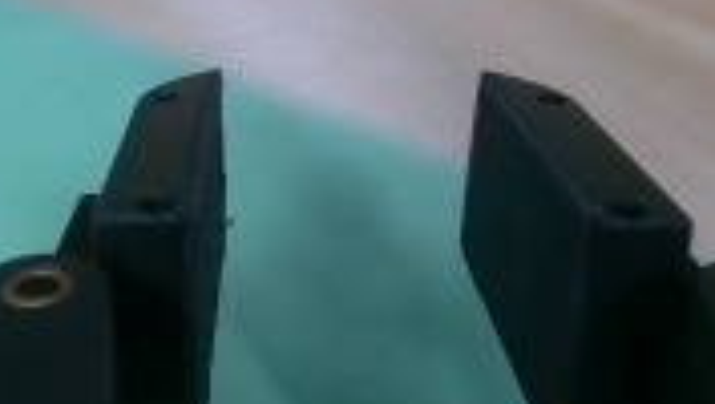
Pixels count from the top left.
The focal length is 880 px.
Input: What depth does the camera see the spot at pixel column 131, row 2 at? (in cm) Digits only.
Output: 13.5
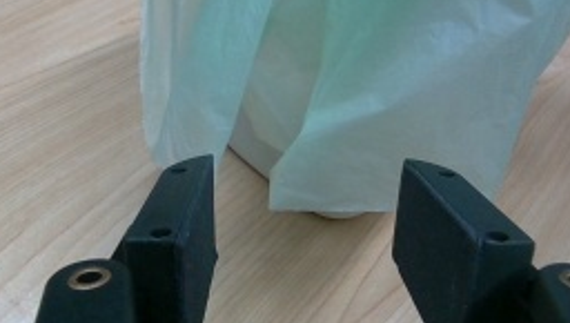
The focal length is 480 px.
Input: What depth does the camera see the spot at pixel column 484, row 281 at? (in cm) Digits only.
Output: 7.7
